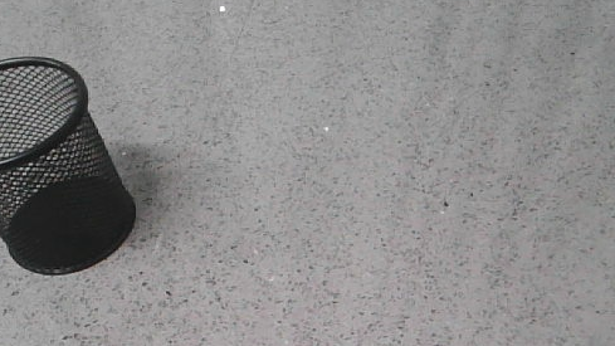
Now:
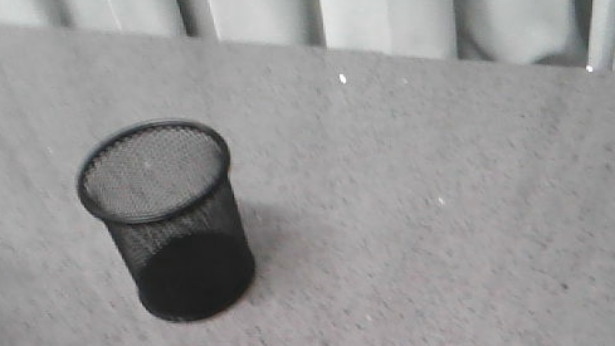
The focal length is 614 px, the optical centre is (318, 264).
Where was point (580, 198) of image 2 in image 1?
[460, 116]
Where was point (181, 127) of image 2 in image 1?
[33, 65]
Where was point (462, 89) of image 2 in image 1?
[344, 14]
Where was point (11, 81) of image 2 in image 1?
out of view
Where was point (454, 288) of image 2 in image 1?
[339, 215]
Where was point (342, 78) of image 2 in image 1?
[221, 8]
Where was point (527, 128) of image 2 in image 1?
[409, 51]
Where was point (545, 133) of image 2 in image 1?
[426, 55]
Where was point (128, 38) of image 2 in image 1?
out of view
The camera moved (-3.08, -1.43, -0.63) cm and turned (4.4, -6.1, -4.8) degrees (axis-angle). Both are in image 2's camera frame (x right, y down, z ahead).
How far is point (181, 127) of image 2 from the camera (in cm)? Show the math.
Match in image 1: (33, 65)
Lens distortion: small
Without the rotation = (33, 65) rotated by (-4.4, 6.1, 4.8) degrees = (129, 104)
Shift in x = 129 - 181 = -52 px
Pixels from centre = 129 - 318 = -189 px
Depth = (focal length · move right - pixels from centre · move ahead) / shift = (614 · (-3.08) - (-189) · (-0.63)) / (-52) = (-1891.12 - 119.07) / (-52) = -2010.19 / (-52) = 38.7 cm
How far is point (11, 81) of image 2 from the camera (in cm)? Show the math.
Match in image 1: out of view, so can't triangulate
Depth by eye ≈ 62.8 cm
